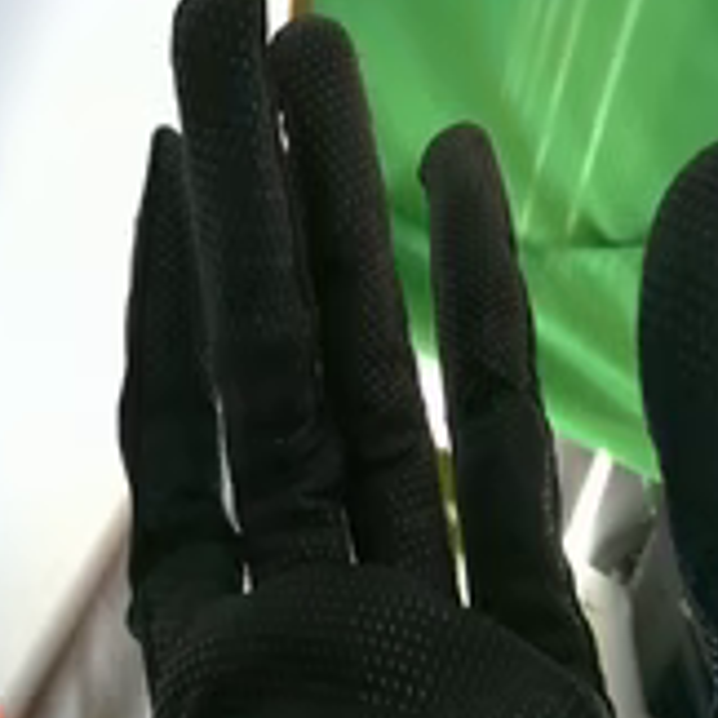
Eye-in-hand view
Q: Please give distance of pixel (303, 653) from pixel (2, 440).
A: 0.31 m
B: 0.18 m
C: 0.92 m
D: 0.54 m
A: B
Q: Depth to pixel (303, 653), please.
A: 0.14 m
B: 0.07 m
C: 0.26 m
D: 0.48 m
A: B
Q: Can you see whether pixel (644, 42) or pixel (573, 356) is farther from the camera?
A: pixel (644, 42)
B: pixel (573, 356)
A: B
